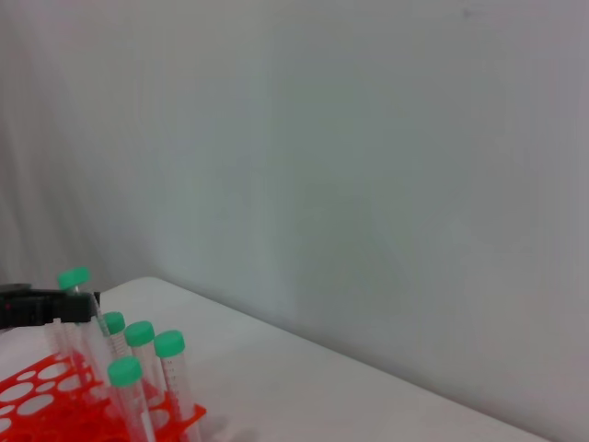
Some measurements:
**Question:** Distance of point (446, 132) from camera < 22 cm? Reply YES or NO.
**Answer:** NO.

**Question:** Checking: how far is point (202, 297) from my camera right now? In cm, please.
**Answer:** Somewhere near 70.1 cm.

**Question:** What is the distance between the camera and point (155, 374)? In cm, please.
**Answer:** I'd estimate 39.8 cm.

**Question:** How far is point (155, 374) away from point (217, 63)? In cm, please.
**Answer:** Estimated: 30.6 cm.

